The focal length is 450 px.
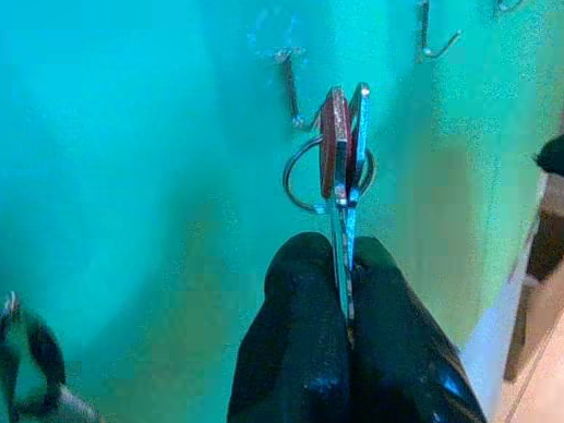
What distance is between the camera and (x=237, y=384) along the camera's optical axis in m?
0.064

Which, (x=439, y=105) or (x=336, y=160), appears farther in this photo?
(x=439, y=105)

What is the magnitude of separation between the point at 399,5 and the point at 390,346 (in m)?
0.146

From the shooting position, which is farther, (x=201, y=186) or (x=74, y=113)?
(x=201, y=186)

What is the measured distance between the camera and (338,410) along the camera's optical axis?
61 millimetres

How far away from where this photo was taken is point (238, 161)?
124mm

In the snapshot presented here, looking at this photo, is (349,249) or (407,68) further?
(407,68)

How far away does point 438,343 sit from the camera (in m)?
0.064

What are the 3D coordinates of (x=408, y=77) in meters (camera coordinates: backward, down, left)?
(-0.187, -0.056, -0.053)

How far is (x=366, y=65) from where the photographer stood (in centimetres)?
16.1

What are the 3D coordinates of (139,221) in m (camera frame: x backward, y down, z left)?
(-0.104, 0.002, 0.033)

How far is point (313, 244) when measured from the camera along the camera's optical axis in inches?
3.54

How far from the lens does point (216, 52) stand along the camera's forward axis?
0.112m

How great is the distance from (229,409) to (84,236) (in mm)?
52

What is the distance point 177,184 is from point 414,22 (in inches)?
4.89

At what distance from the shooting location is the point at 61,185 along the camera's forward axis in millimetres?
89

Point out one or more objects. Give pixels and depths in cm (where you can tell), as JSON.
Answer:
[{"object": "silver split ring", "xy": [287, 180]}, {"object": "small metal wall hook", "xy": [288, 85], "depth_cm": 13.3}]
